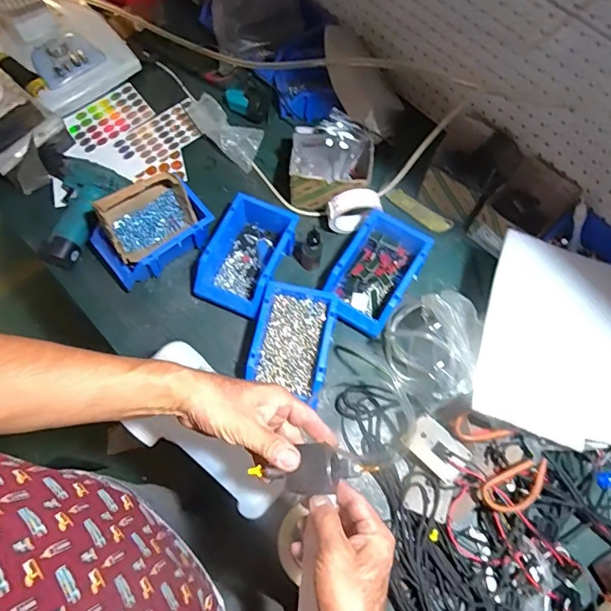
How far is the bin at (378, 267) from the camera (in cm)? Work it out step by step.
Edges: (405, 223), (343, 321)
Real size: about 19.6 cm
Apparent size = sqrt((405 - 343)^2 + (321 - 223)^2) = 116 px
Focal length: about 460 px
Distance from the camera = focal length * real size / apparent size = 460 * 19.6 / 116 = 77.7 cm
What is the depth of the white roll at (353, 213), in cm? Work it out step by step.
Edges: (326, 210), (382, 209)
Real size: about 9.8 cm
Apparent size = sqrt((382 - 326)^2 + (210 - 209)^2) = 56 px
Distance from the camera = focal length * real size / apparent size = 460 * 9.8 / 56 = 80.5 cm
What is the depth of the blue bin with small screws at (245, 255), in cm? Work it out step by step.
Edges: (272, 205), (216, 305)
Real size: about 19.6 cm
Apparent size = sqrt((272 - 216)^2 + (305 - 205)^2) = 115 px
Distance from the camera = focal length * real size / apparent size = 460 * 19.6 / 115 = 78.4 cm
